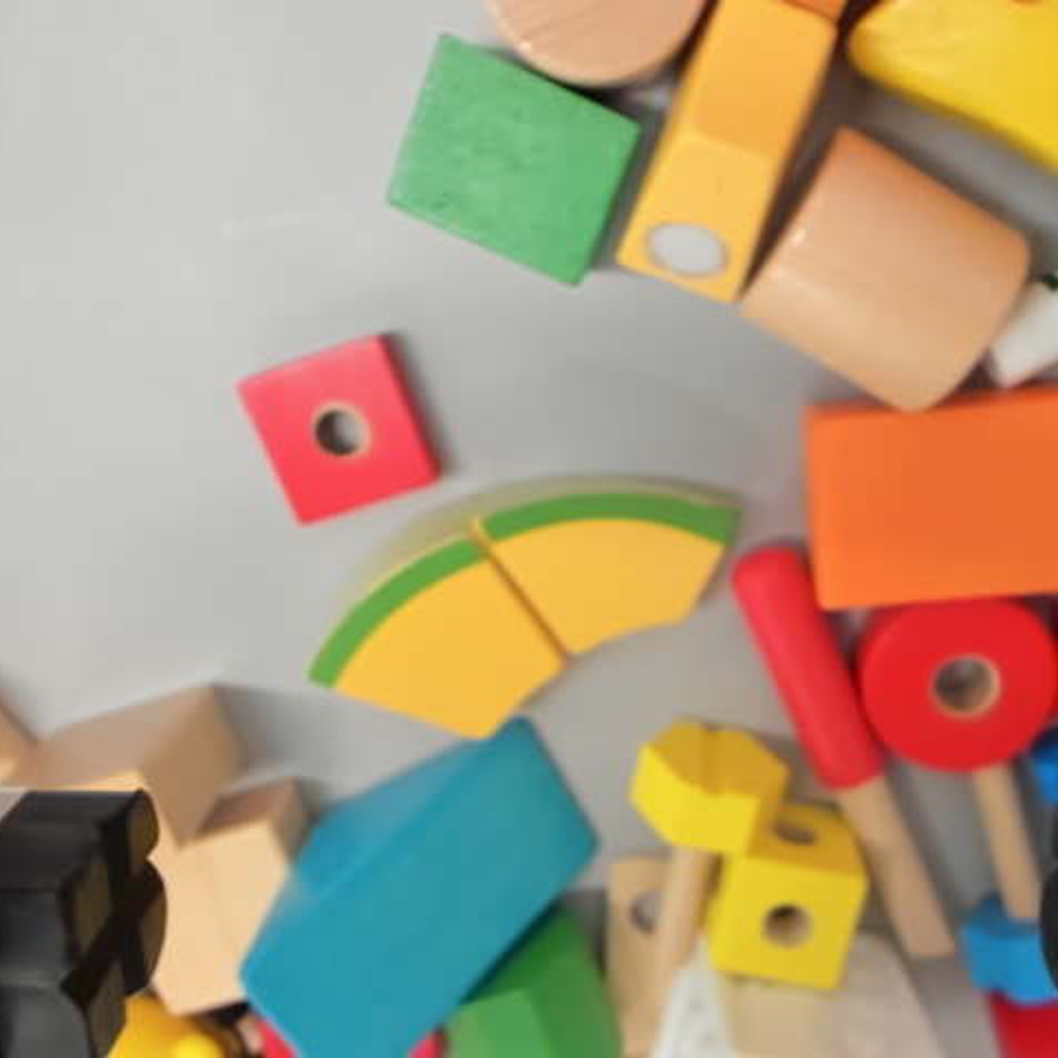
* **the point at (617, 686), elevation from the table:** 0 inches
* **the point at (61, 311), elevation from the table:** 0 inches
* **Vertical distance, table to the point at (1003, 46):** 1 inch
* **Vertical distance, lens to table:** 10 inches
